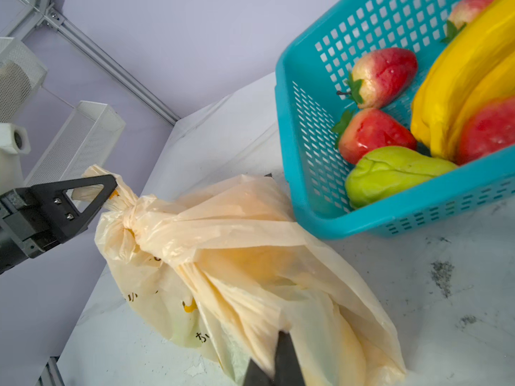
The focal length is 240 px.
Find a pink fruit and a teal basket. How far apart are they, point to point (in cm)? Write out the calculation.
Pink fruit: pixel (383, 73), depth ≈ 26.6 cm
Teal basket: pixel (359, 27), depth ≈ 28.0 cm
Gap in the image plane ≈ 6.1 cm
Depth gap = 28.0 − 26.6 = 1.4 cm
Distance = √(gap in the image plane² + depth gap²) = √(6.1² + 1.4²) = 6.3 cm
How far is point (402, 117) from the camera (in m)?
0.28
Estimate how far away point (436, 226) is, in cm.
21.4
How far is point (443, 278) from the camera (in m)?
0.19
